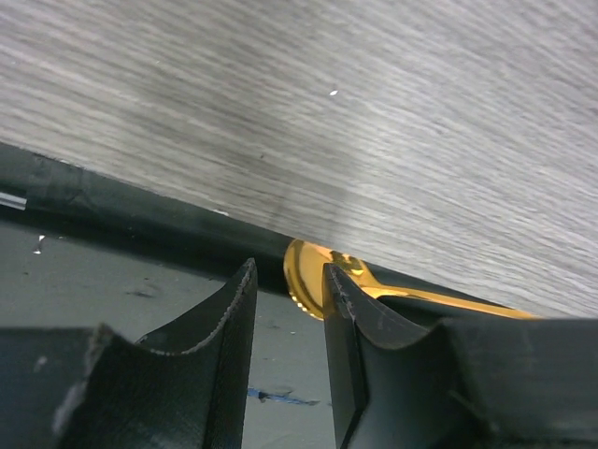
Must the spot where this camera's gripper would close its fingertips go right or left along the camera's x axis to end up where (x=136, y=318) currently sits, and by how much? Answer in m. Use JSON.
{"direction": "left", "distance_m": 0.066}

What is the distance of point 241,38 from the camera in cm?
11.8

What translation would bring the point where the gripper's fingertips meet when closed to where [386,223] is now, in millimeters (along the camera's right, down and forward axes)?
(40, -20, 6)

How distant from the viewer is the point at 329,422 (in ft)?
0.663

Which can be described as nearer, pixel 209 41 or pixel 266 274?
pixel 209 41

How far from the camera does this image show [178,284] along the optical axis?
6.03 inches

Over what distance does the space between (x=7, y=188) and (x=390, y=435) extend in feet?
0.495

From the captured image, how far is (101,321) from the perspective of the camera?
0.505 ft

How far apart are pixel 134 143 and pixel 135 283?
0.190ft

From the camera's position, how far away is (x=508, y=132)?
14.6 centimetres

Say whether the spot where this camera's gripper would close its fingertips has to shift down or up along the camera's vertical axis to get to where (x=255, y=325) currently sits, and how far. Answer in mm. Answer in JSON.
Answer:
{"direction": "down", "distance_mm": 27}

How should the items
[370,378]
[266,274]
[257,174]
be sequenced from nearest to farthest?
[370,378]
[257,174]
[266,274]

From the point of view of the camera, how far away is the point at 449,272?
173 mm

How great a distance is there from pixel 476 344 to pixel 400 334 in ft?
0.146

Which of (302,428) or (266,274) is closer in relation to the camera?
(266,274)

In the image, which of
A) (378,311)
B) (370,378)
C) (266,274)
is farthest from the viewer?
(266,274)

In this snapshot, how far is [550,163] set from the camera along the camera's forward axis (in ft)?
0.508

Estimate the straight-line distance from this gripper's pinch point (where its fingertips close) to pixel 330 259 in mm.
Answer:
21

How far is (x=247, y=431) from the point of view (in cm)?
19.5

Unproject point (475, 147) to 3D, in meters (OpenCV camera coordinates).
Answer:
(0.070, -0.032, 0.147)

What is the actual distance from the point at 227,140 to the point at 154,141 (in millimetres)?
25

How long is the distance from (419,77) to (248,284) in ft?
0.313

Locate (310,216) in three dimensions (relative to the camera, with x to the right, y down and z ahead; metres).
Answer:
(0.004, -0.004, 0.149)

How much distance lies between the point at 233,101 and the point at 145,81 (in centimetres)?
2.9

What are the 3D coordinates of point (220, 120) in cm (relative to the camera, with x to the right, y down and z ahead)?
(-2.8, -3.7, 12.8)

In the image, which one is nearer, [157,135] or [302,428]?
[157,135]

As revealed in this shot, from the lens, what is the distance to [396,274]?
171 mm
